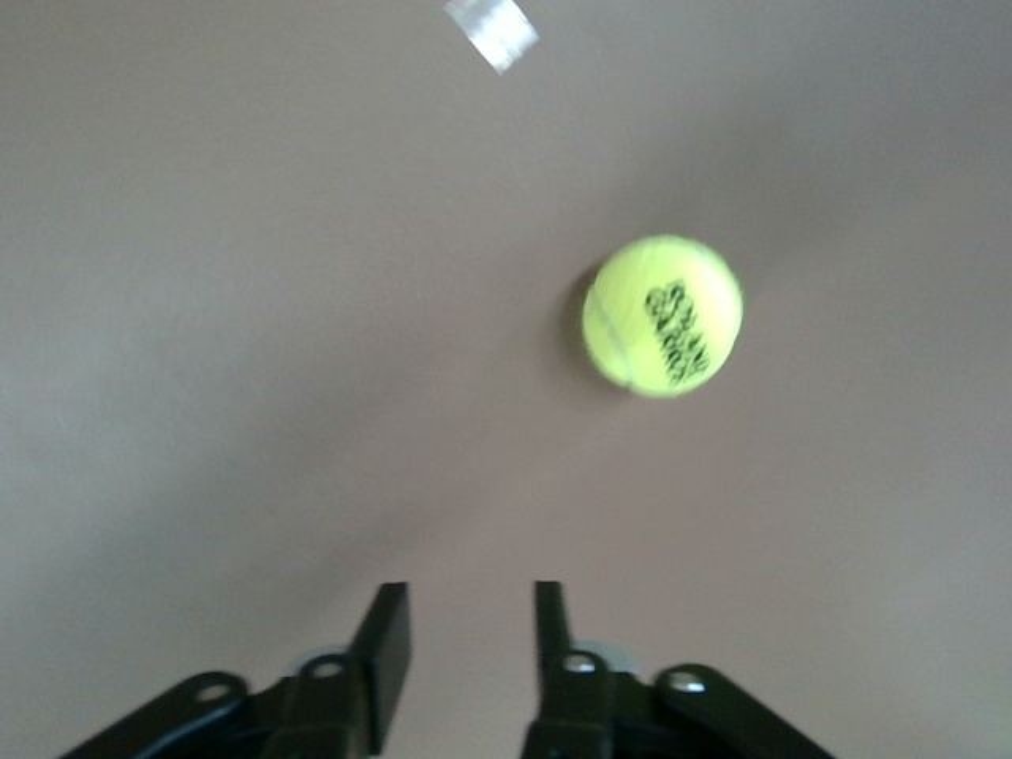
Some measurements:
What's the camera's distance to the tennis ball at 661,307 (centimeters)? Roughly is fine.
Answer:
Approximately 25cm.
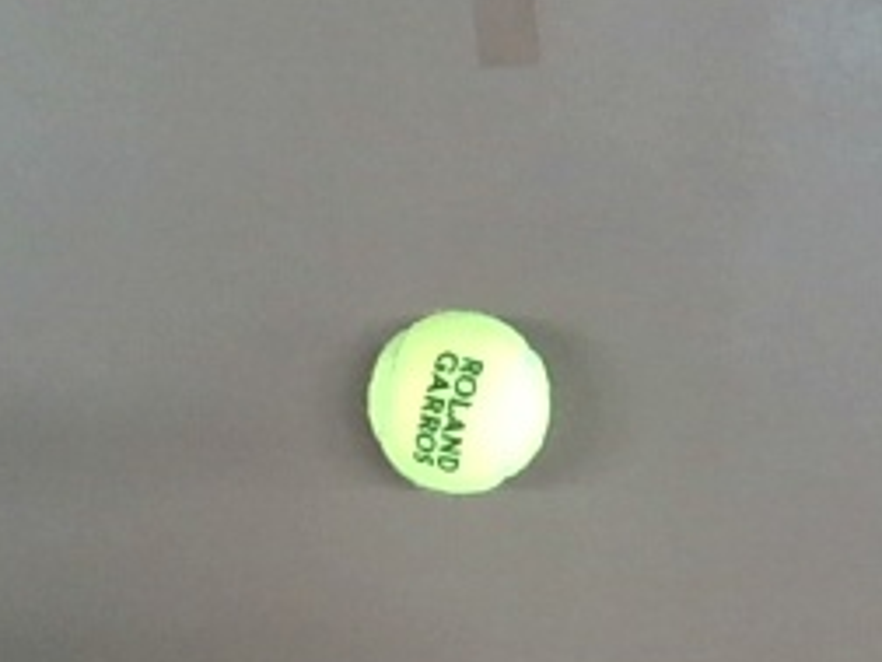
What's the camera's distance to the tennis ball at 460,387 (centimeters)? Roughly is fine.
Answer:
Approximately 49cm.
